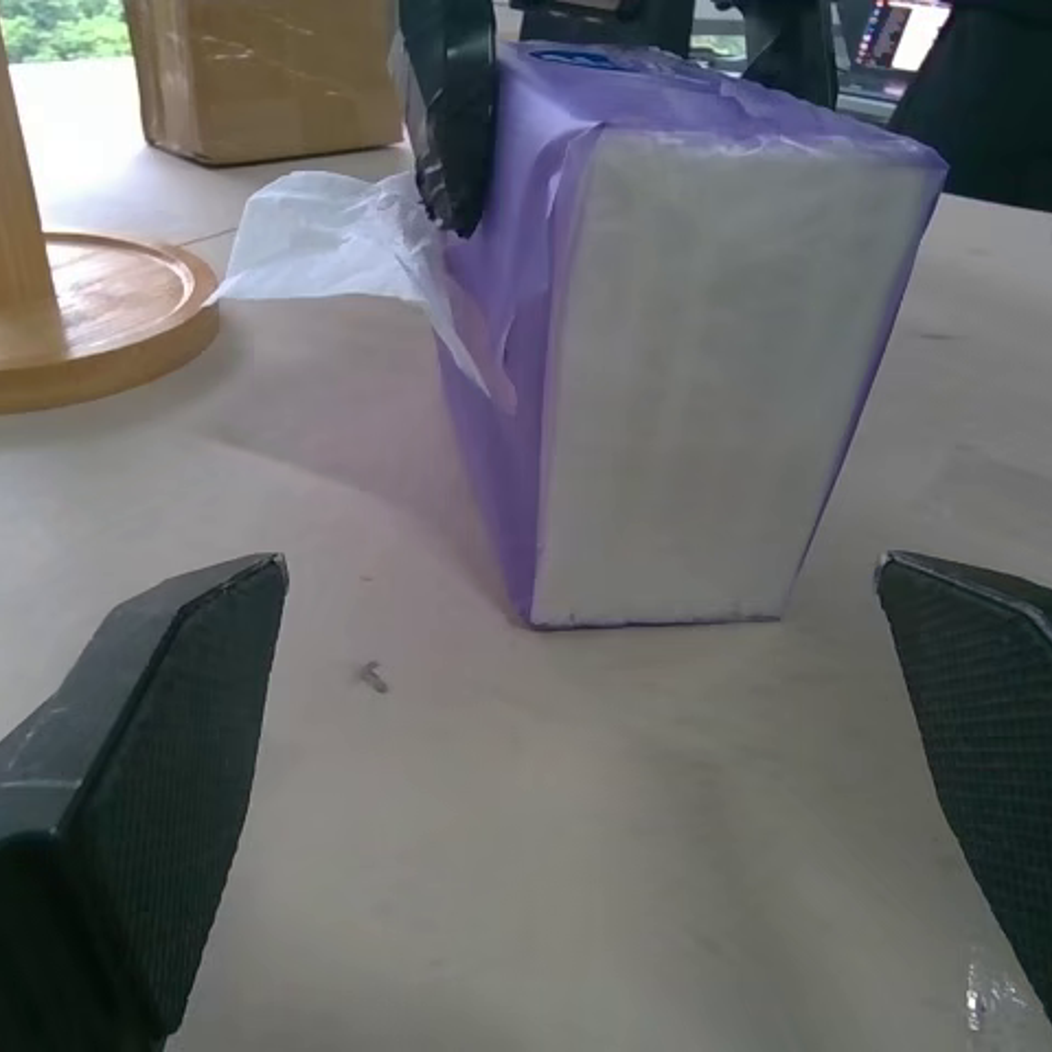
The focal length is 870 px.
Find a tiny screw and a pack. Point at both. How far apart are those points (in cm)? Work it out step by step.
Tiny screw: pixel (373, 678), depth ~ 15.1 cm
Pack: pixel (673, 373), depth ~ 14.6 cm
Offset across the image ~ 7.3 cm
Depth offset = 15.1 - 14.6 = 0.5 cm
Total distance = sqrt(offset across the image**2 + depth offset**2) = sqrt(7.3**2 + 0.5**2) = 7.3 cm
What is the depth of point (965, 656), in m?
0.083
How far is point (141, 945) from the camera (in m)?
0.064
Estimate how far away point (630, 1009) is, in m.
0.106
